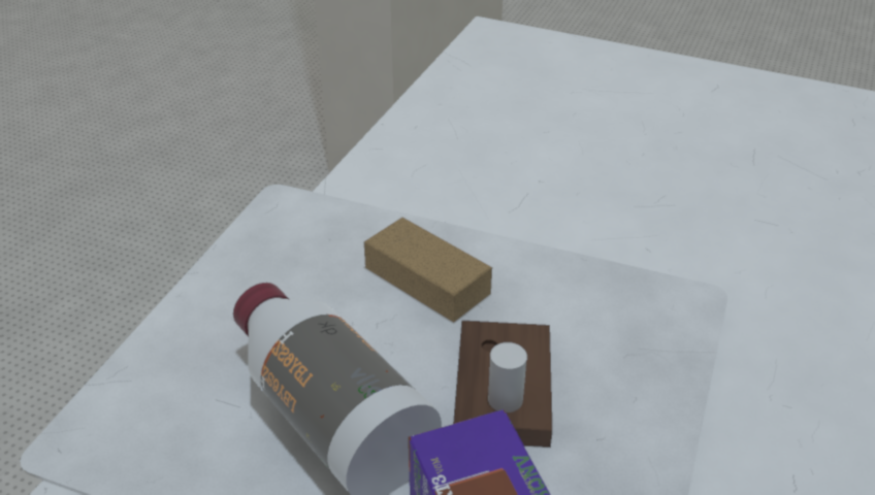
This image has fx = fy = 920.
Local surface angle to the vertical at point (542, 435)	1°
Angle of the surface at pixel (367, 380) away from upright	84°
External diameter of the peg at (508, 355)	18 mm
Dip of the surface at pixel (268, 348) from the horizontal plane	46°
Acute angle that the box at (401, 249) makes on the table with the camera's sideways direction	42°
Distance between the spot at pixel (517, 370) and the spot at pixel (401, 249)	135 mm
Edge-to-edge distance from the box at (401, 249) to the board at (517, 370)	11 mm
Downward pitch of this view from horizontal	39°
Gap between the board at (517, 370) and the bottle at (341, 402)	14 mm
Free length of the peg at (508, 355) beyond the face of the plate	32 mm
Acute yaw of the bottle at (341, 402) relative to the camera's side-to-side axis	52°
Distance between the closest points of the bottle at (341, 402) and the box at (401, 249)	63 mm
